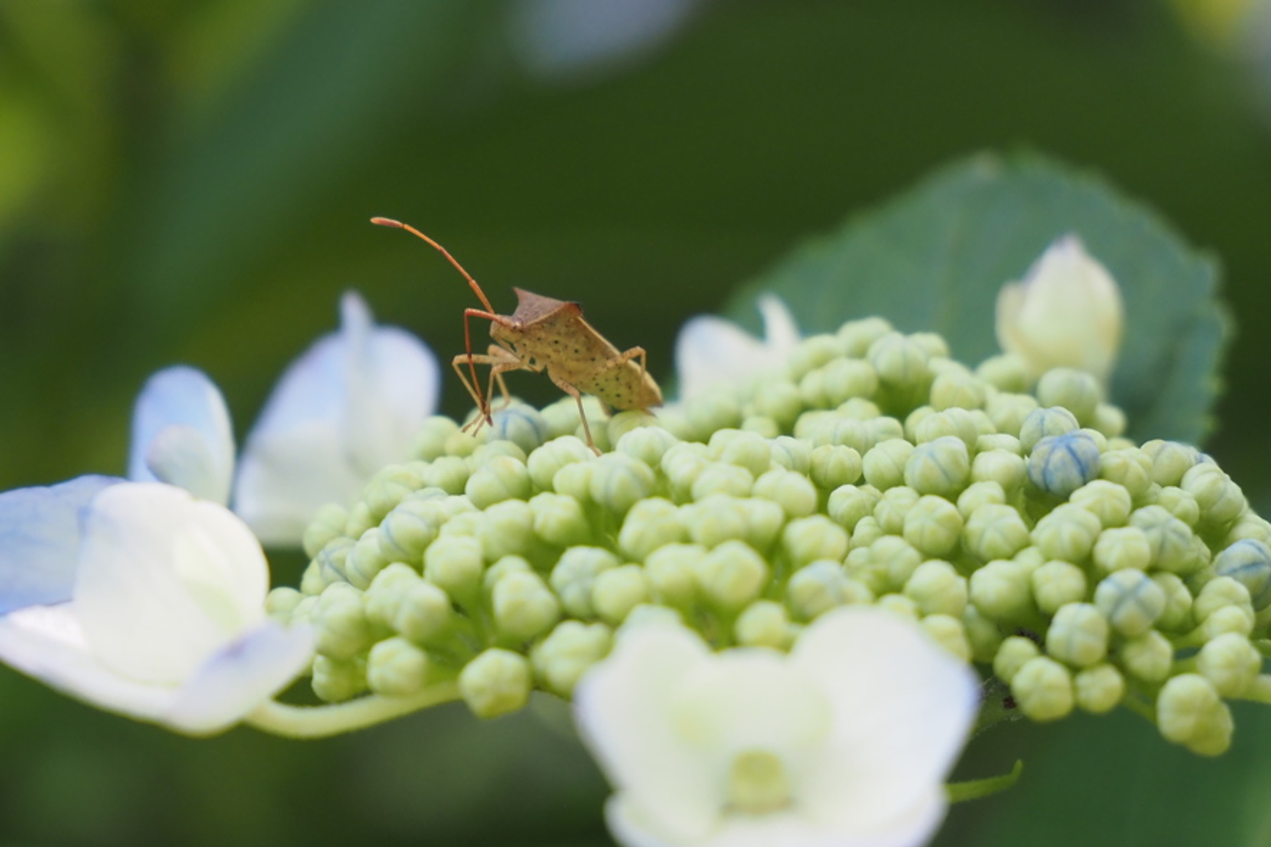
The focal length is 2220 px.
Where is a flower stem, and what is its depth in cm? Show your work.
Pixel: (345, 713)
Edges: (249, 725), (457, 695)
Span in pixels = √((457 - 249)² + (725 - 695)²) = 210 px
Actual span ≈ 1.1 cm
Distance from the camera = focal length × actual span / span in pixels = 2220 × 1.1 / 210 = 11.6 cm
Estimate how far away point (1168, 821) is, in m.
0.17
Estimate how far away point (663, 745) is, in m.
0.10
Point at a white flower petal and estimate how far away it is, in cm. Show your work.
Pixel: (778, 846)
Edges: (621, 846), (928, 840)
Span in pixels = √((928 - 621)² + (846 - 840)²) = 307 px
Actual span ≈ 1.4 cm
Distance from the camera = focal length × actual span / span in pixels = 2220 × 1.4 / 307 = 10.1 cm
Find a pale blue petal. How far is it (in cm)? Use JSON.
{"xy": [7, 550], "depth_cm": 12.8}
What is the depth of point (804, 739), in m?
0.10
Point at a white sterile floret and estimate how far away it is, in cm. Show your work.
Pixel: (778, 748)
Edges: (598, 759), (966, 734)
Span in pixels = √((966 - 598)² + (759 - 734)²) = 369 px
Actual span ≈ 1.7 cm
Distance from the camera = focal length × actual span / span in pixels = 2220 × 1.7 / 369 = 10.2 cm
